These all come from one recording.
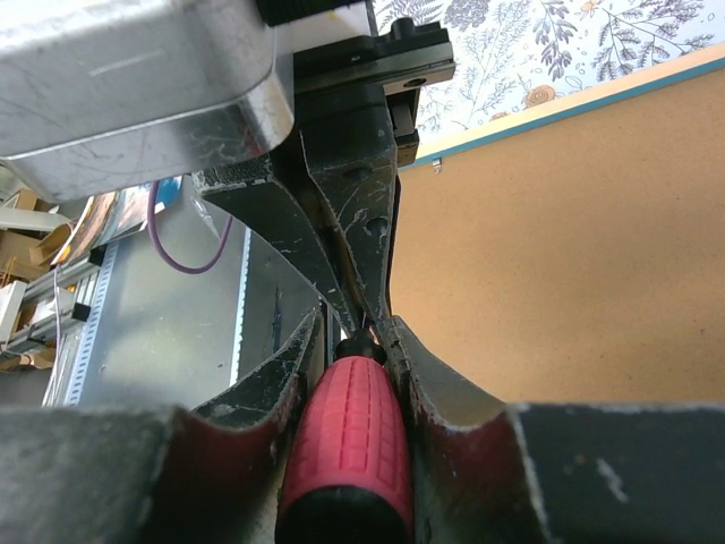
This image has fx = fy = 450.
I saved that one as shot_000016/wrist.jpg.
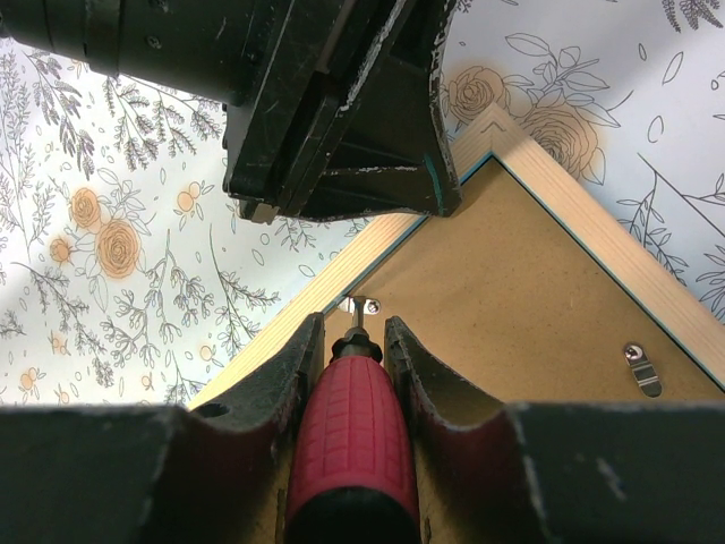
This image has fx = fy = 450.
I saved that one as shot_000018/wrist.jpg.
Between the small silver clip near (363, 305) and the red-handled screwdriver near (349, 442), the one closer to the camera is the red-handled screwdriver.
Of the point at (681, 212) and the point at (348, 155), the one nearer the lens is the point at (348, 155).
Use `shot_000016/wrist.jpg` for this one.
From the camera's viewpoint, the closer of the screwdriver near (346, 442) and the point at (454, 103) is the screwdriver near (346, 442).
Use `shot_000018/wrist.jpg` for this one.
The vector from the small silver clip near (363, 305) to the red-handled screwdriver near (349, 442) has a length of 133 millimeters.
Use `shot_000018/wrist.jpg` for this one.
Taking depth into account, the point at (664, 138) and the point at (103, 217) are 321 millimeters apart.
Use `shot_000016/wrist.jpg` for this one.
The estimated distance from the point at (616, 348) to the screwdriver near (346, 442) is 273 millimeters.
